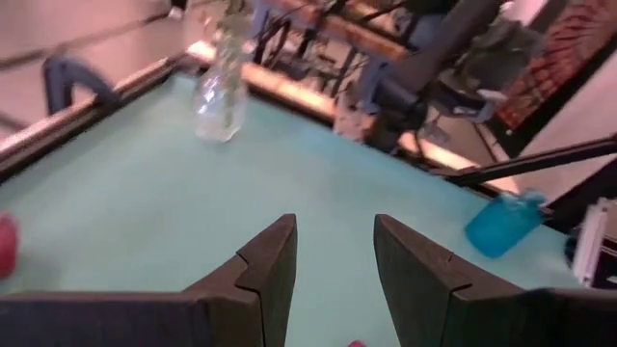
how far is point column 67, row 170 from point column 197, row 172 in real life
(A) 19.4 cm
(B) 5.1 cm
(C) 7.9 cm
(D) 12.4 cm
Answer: D
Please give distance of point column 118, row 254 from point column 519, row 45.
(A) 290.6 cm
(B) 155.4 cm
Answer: A
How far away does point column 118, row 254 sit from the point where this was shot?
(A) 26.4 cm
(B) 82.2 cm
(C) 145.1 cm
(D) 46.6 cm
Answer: A
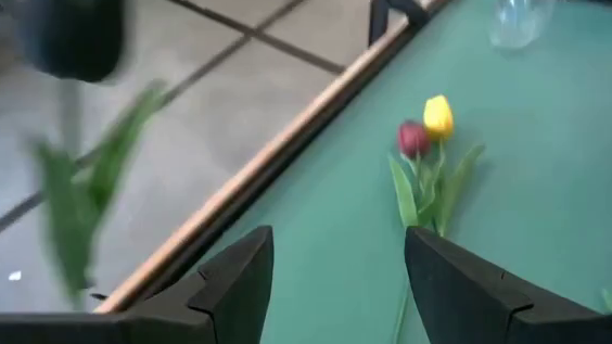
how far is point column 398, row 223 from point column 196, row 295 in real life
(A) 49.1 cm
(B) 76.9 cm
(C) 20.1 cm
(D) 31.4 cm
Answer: D
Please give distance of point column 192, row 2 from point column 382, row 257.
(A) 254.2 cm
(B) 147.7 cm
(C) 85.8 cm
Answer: A
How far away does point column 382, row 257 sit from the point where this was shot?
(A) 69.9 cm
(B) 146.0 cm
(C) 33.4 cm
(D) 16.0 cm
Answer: C
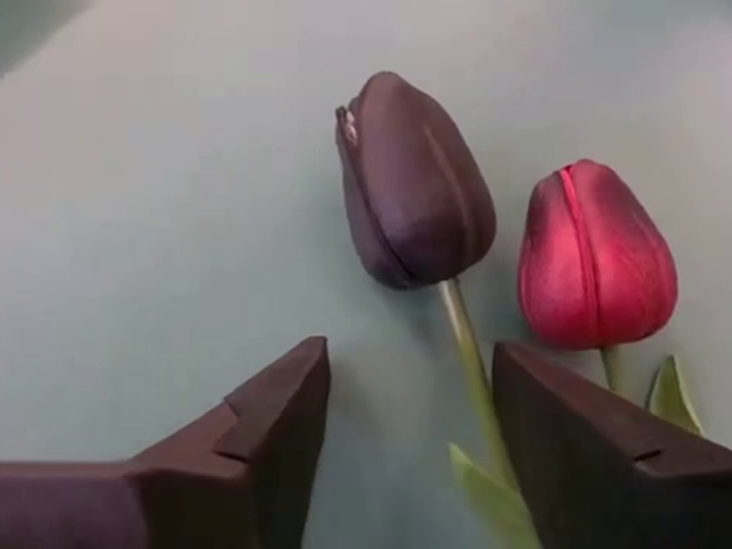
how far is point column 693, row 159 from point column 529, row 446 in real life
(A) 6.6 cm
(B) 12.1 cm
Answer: B
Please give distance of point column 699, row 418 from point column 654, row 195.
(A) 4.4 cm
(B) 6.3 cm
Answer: B
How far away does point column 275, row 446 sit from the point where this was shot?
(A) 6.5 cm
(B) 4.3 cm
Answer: A
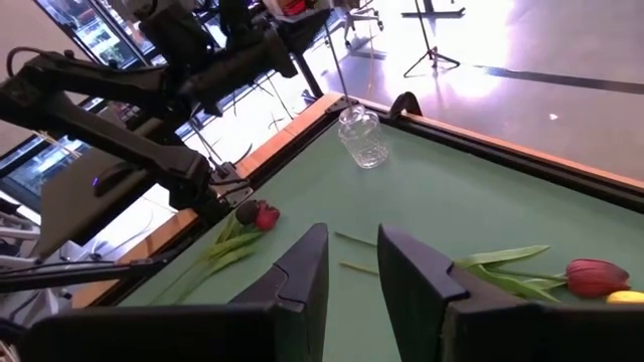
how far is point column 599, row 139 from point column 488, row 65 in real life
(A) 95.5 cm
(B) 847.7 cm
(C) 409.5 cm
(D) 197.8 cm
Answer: A
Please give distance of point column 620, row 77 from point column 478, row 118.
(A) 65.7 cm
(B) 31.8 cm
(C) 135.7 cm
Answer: A
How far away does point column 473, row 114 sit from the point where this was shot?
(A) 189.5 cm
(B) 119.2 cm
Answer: A
